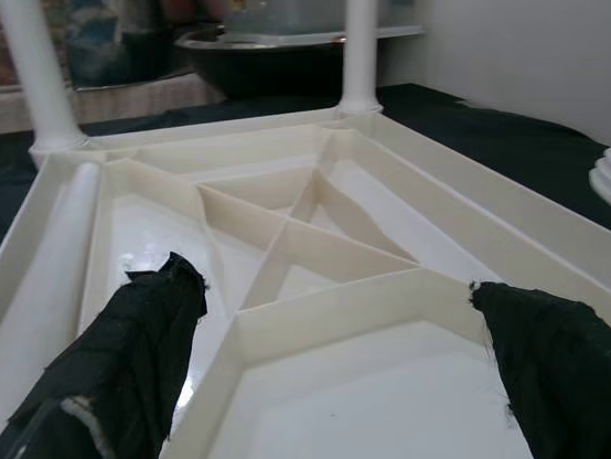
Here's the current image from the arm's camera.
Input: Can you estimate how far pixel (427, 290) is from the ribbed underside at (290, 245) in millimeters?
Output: 95 mm.
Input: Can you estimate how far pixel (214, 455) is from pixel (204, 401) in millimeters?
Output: 21 mm.
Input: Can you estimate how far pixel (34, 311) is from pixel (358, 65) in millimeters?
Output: 420 mm.
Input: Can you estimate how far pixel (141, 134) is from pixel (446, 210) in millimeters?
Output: 316 mm.
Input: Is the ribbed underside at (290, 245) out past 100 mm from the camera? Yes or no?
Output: Yes.
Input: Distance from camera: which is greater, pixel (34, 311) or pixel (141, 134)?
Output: Pixel (141, 134).
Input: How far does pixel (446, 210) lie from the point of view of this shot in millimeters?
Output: 333 mm.
